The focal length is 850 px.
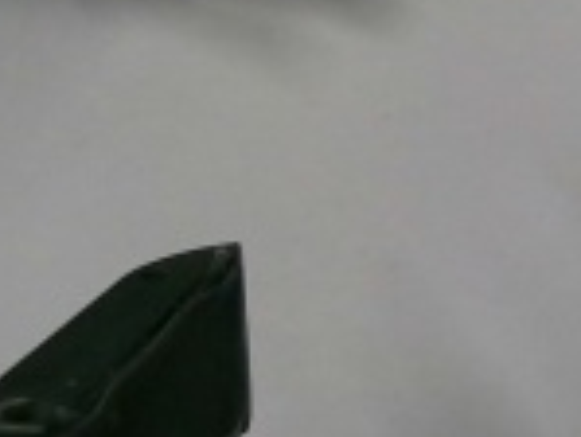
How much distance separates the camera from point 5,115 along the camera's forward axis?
10.53 inches

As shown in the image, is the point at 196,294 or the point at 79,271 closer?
the point at 196,294

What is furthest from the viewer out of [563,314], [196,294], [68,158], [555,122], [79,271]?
[68,158]

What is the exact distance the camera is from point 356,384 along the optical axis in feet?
0.547

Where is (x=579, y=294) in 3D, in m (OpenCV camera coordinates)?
(0.057, 0.015, 0.161)

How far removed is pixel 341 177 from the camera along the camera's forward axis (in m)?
0.205

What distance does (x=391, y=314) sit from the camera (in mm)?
174

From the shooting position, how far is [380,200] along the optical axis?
0.643 feet

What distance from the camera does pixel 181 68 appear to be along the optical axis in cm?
25.5

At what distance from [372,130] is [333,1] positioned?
0.059m

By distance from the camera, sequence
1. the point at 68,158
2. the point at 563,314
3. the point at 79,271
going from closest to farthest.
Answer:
the point at 563,314 < the point at 79,271 < the point at 68,158

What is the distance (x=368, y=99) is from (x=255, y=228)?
0.046m

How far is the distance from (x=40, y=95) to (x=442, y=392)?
162 millimetres

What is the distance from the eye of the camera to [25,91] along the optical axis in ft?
0.894

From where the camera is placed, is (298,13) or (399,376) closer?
(399,376)

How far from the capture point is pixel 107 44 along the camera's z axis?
274 millimetres

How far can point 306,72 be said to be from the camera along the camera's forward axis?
23.5cm

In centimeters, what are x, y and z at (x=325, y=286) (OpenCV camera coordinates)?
(0.8, 1.5, 18.5)

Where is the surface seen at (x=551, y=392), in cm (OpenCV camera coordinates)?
(4.8, 3.2, 15.0)

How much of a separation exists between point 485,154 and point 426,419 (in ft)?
0.220

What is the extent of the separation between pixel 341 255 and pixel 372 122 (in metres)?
0.041
